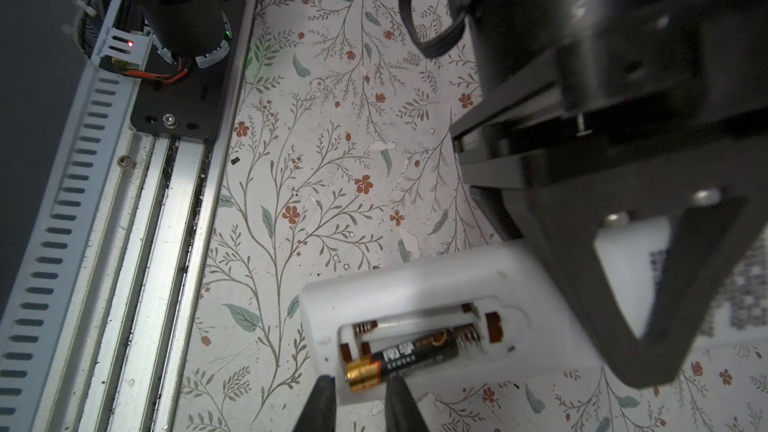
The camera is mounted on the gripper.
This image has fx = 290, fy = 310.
To get the aluminium rail at (167, 246) farther from the gripper, should someone slide it right or left in the camera image?
Answer: Left
If the remote control at (420, 282) were exchanged with the aluminium rail at (167, 246), would the remote control at (420, 282) have to travel leftward in the camera's view?
Answer: Yes
If you ran a tape measure from the lens to each object, which of the remote control at (420, 282) or the aluminium rail at (167, 246) would give the larger reading?
Answer: The aluminium rail
If a depth image from this camera shows near things brighter, would the batteries at (415, 353) appear darker than the aluminium rail at (167, 246)?
Answer: No
